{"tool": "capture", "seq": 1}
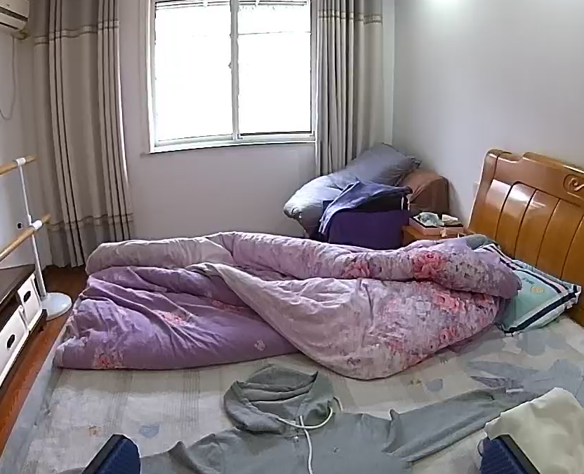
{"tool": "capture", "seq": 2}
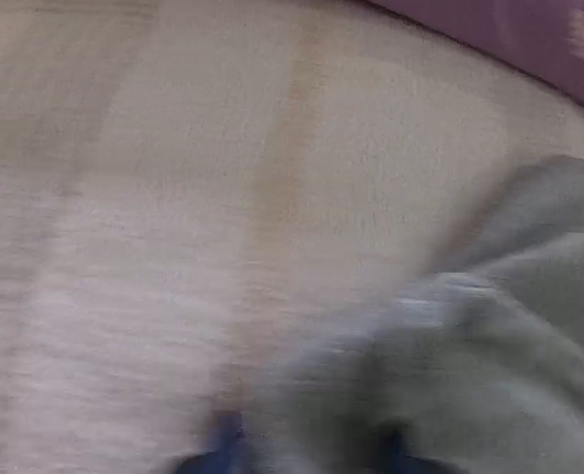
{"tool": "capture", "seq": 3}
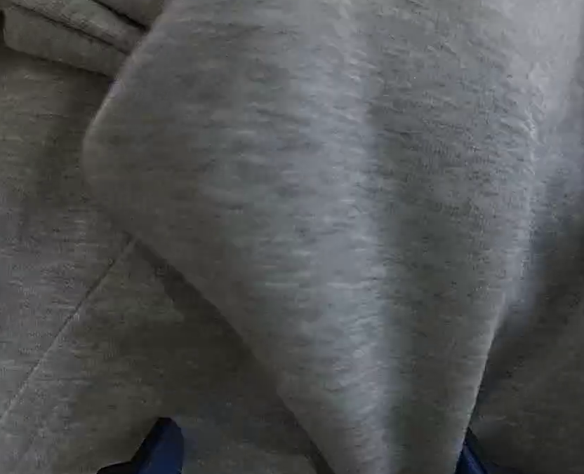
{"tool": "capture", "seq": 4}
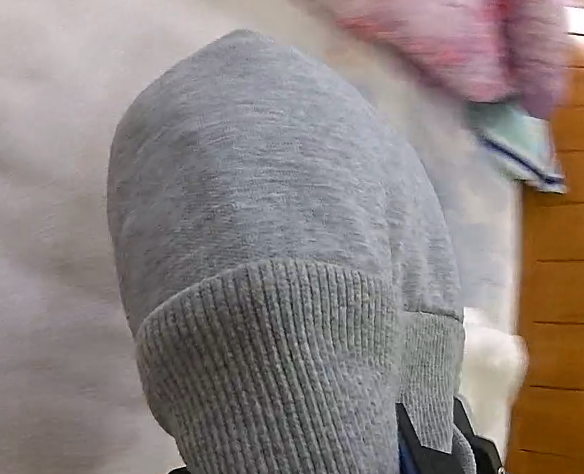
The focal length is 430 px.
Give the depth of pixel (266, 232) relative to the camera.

roughly 0.3 feet

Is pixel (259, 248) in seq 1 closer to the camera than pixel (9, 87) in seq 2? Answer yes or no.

no

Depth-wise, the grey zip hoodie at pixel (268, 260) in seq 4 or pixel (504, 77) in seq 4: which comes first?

the grey zip hoodie at pixel (268, 260) in seq 4

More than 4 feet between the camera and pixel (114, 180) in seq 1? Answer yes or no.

yes

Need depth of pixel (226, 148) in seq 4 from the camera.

roughly 0.3 feet

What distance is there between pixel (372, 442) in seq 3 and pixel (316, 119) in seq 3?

roughly 0.2 feet

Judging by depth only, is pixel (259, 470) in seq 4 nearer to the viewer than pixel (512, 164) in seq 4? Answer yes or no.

yes

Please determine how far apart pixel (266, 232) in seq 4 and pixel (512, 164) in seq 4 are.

roughly 3.7 feet

